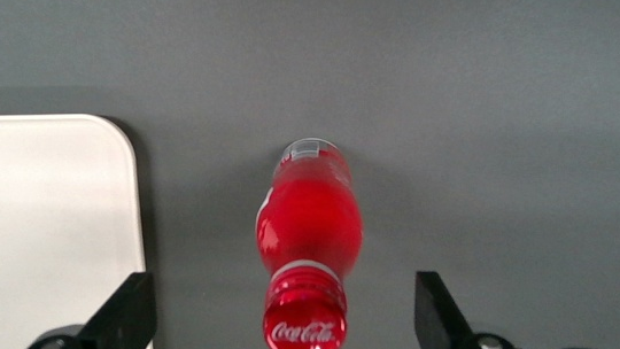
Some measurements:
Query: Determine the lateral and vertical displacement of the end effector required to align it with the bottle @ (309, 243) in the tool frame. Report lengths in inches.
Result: 0.4 inches right, 0.1 inches up
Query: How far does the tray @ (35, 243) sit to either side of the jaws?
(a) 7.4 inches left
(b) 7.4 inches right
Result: a
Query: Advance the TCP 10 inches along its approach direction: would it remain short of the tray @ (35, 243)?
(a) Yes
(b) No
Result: b
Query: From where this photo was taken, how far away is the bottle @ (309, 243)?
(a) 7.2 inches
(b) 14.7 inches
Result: a
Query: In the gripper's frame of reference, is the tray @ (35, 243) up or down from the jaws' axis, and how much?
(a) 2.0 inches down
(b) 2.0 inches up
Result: a
